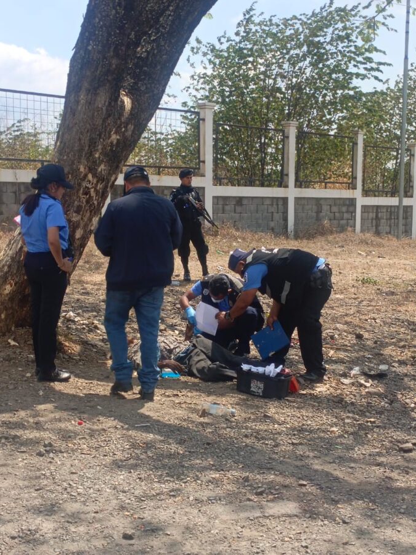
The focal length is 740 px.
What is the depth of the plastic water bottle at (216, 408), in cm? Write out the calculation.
Endpoints: (201, 410), (236, 410)
Physical size ~ 24.6 cm
Size in pixels = 236 - 201 = 35 px
Distance from the camera = focal length * physical size / size in pixels = 740 * 24.6 / 35 = 520.1 cm
